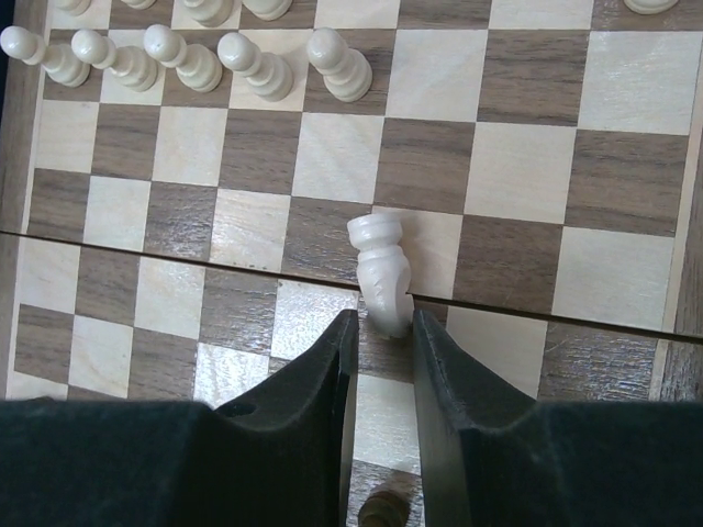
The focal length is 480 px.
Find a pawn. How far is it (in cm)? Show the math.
Pixel: (337, 60)
Edges: (324, 78), (353, 49)
Apparent size = √((353 − 324)² + (78 − 49)²) = 41 px
True size ≈ 1.2 cm
Distance from the camera = focal length × true size / apparent size = 480 × 1.2 / 41 = 14.0 cm
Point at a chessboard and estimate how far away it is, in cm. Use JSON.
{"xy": [554, 132], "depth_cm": 14.6}
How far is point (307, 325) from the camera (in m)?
0.168
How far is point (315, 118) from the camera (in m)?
0.167
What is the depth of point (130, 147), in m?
0.188
